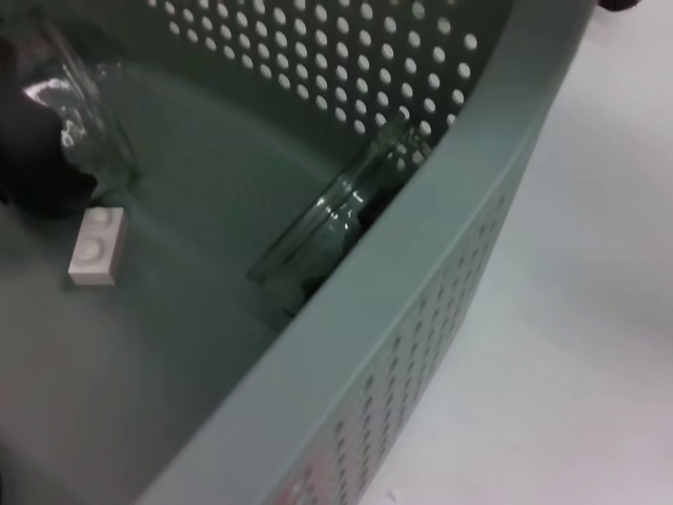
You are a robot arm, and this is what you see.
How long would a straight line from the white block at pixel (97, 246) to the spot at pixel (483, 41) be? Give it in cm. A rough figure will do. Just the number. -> 16
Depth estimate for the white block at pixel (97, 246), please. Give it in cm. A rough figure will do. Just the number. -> 26
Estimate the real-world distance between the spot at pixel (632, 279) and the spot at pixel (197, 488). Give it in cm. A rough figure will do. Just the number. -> 23
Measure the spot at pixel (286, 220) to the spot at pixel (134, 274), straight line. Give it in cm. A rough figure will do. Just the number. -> 7
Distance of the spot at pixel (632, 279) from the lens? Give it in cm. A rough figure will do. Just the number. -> 26
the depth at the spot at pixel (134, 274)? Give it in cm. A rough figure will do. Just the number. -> 26
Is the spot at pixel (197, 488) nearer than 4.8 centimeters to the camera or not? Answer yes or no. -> No.
